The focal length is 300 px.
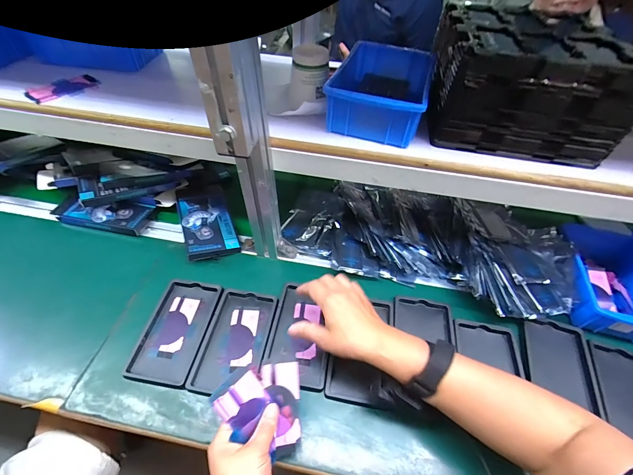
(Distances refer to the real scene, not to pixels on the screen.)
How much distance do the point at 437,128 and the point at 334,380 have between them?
382 mm

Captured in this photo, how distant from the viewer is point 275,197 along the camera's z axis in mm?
484

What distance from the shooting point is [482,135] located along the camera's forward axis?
1.305ft

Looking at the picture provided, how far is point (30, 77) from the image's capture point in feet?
1.612

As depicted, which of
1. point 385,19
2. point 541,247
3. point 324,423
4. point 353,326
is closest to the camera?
point 353,326

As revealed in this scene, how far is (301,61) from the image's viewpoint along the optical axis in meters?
0.428

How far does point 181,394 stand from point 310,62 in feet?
1.649

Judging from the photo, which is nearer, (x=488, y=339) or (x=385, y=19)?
(x=488, y=339)

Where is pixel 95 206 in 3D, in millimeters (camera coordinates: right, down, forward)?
(-443, -62, 601)

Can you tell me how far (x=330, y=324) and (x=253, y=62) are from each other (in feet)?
1.015

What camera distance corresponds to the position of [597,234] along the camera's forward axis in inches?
23.72

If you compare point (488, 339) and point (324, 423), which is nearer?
point (324, 423)

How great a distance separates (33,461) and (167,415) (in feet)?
0.919

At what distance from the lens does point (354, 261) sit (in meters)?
0.536

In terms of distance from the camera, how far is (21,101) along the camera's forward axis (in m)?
0.446

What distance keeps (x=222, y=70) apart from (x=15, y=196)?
68.8 centimetres

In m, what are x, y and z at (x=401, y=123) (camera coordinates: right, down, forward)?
(0.110, -0.147, 0.387)

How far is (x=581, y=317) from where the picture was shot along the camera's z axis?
47.7 cm

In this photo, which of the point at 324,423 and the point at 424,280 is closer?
the point at 324,423

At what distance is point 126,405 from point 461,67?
23.86 inches

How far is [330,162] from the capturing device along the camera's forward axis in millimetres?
458

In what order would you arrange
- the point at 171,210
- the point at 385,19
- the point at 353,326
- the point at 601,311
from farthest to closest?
the point at 385,19, the point at 171,210, the point at 601,311, the point at 353,326

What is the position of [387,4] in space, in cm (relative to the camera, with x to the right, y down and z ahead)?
(23.3, -76.2, 97.8)
